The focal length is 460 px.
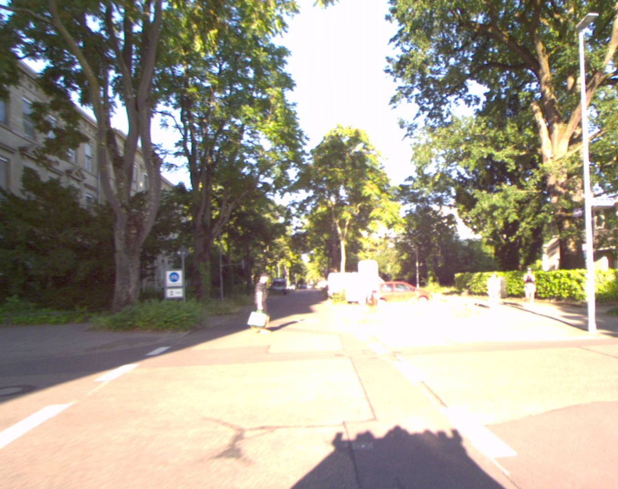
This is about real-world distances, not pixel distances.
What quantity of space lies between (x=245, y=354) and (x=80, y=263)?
46.4 feet

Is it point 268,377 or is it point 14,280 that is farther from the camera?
point 14,280

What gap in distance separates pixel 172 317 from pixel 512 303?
16.8m

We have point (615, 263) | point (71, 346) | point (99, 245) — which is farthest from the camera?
point (615, 263)

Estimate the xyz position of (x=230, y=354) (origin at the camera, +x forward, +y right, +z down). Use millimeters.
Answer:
(11177, -1786, 2667)

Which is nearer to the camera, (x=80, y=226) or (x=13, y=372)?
(x=13, y=372)

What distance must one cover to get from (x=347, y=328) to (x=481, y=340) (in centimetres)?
605

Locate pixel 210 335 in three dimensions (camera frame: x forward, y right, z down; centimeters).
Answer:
(1611, -325, 319)

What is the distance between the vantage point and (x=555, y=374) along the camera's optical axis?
705cm

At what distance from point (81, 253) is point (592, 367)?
22793mm

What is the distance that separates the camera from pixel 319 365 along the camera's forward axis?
9.08 m

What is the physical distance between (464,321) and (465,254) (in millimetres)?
32800

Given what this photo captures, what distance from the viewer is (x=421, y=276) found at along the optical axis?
5736 centimetres

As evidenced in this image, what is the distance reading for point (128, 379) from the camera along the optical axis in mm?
8499

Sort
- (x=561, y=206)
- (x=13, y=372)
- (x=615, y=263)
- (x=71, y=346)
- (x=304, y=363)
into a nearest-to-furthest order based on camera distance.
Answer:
(x=304, y=363) < (x=13, y=372) < (x=71, y=346) < (x=561, y=206) < (x=615, y=263)

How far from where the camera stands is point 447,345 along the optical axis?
458 inches

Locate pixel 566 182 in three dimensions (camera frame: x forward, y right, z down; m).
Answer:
(21.33, 12.85, -3.08)

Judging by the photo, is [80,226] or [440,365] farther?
[80,226]

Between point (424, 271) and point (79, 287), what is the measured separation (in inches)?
1741

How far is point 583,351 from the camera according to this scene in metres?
9.31

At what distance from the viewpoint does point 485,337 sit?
1260cm

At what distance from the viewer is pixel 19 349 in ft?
44.9

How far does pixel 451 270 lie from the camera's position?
51276 mm
